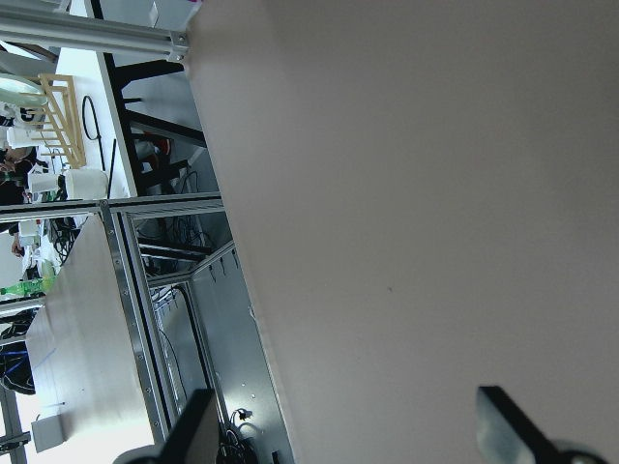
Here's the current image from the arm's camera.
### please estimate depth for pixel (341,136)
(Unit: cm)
45.4 cm.

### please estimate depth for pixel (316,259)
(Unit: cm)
49.1 cm.

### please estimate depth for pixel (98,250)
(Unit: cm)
114.5 cm.

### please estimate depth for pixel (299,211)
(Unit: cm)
51.3 cm.

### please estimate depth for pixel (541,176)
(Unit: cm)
30.1 cm.

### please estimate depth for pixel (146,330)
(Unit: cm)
101.6 cm.

